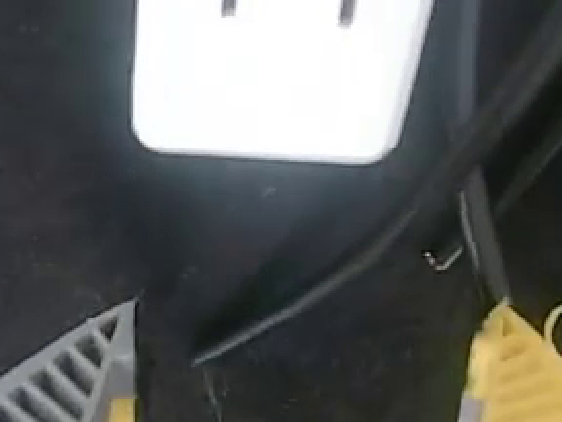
the spot at pixel [274, 276] distance from the spot at pixel [151, 311] (centimeters) = 1.8
the spot at pixel [551, 14] / the spot at pixel [86, 126] distance (centimeters) = 5.5
the spot at pixel [494, 67] camera distance (centimeters) = 11.0
